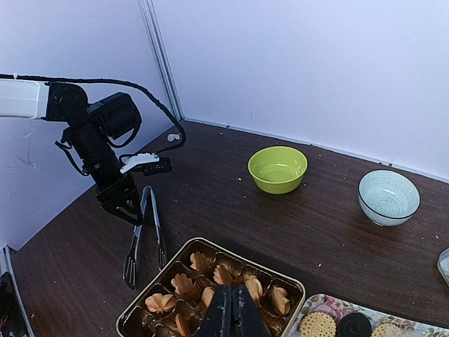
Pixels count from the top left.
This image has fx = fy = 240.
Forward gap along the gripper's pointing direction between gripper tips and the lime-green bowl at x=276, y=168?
approx. 38.7 cm
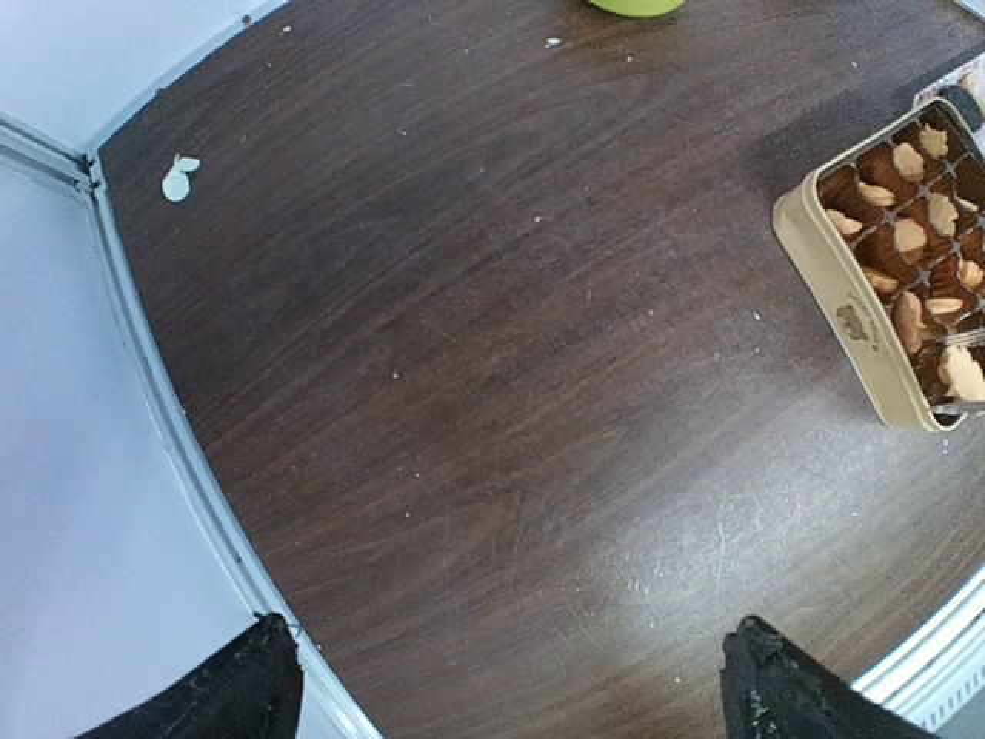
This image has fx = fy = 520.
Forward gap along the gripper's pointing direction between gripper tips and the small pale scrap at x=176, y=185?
approx. 29.0 cm
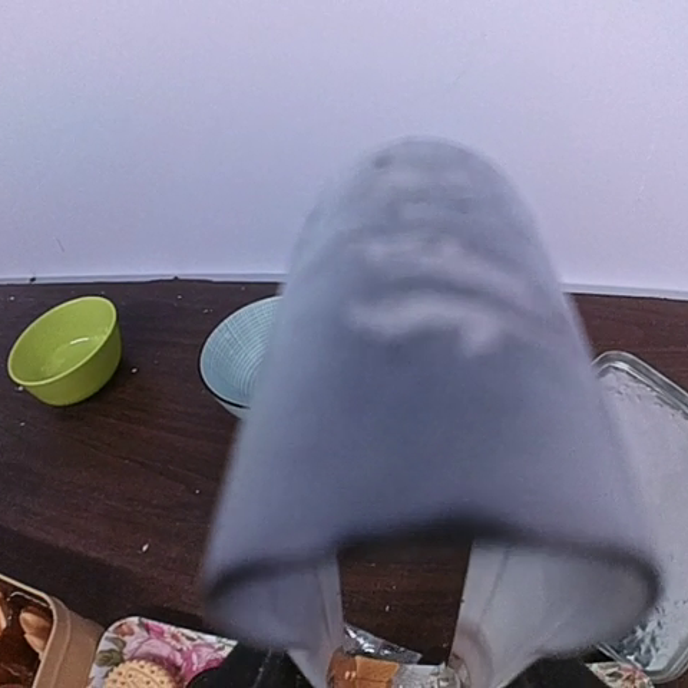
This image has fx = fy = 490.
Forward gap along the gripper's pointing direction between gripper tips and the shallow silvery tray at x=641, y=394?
approx. 22.9 cm
